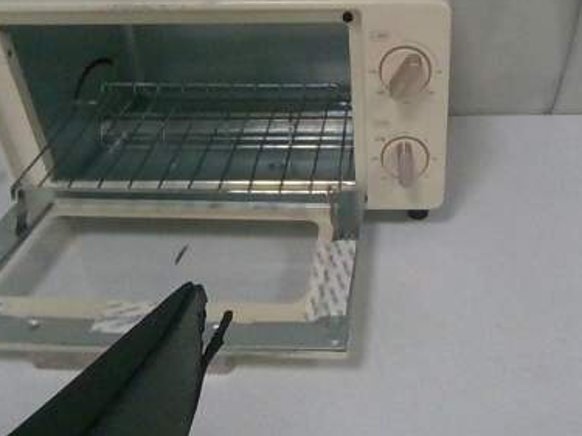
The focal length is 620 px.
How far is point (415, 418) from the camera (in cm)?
37.4
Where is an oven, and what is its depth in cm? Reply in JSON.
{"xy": [202, 106], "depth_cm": 61.8}
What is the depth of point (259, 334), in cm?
38.7
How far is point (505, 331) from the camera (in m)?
0.435
